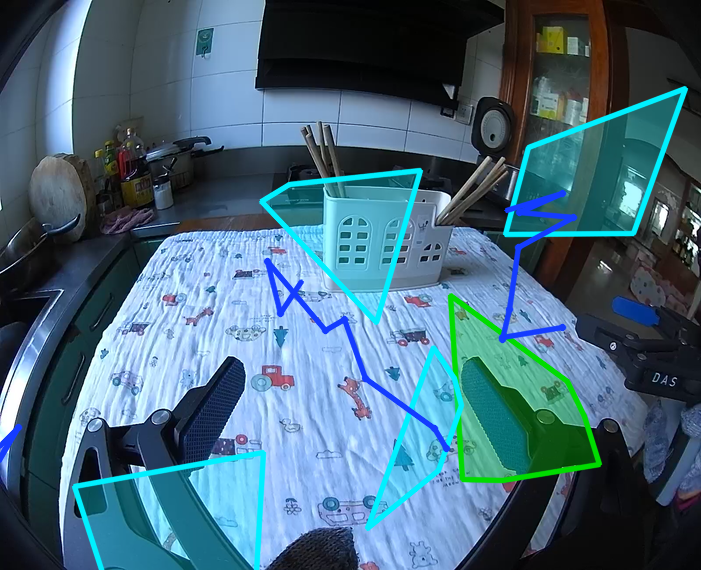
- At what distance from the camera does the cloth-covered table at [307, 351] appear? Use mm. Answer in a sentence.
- Its depth is about 303 millimeters.
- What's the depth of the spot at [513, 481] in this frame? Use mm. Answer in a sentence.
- The camera is 173 millimeters from the spot at [513, 481].
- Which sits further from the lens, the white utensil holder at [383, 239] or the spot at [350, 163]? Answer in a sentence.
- The spot at [350, 163] is further away.
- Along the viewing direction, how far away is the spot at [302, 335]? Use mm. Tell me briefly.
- Close to 321 millimeters.
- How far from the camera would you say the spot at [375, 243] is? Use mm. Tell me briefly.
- Looks like 367 millimeters.
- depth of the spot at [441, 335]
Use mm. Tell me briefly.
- About 339 millimeters from the camera.
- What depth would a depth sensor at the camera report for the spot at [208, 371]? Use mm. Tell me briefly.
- 260 millimeters, roughly.
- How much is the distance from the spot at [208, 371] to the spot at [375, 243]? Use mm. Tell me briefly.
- Around 267 millimeters.
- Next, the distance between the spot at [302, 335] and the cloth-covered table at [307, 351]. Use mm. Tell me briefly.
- About 25 millimeters.
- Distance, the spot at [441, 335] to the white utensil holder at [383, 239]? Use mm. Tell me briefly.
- Estimated: 151 millimeters.
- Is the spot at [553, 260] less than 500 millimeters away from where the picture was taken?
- No
